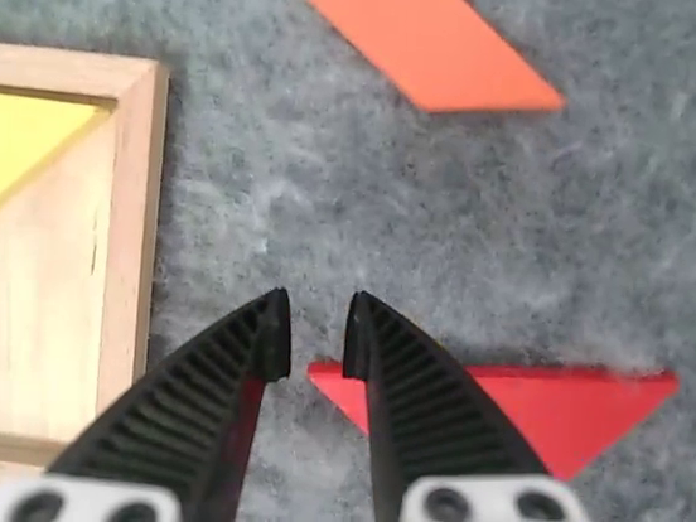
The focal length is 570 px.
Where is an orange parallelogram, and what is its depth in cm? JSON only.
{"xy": [423, 37], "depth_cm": 14.2}
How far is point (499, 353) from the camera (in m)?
0.156
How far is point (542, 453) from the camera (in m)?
0.150
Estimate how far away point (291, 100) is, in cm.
15.4
